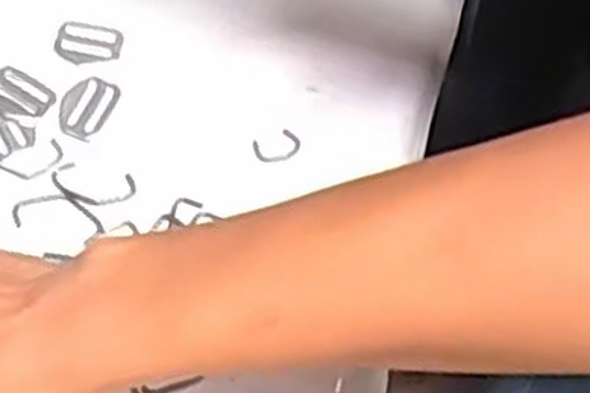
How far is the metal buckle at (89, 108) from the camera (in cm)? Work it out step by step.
Edge pixels: (101, 78), (71, 137)
True size ≈ 3.2 cm
Size in the image = √((101 − 71)² + (137 − 78)²) = 66 px
Focal length ≈ 1040 px
Depth = focal length × true size / size in the image = 1040 × 3.2 / 66 = 50.4 cm
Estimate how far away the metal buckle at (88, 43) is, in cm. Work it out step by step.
Edge pixels: (55, 39), (121, 50)
True size ≈ 3.3 cm
Size in the image = √((121 − 55)² + (50 − 39)²) = 67 px
Depth = focal length × true size / size in the image = 1040 × 3.3 / 67 = 51.2 cm
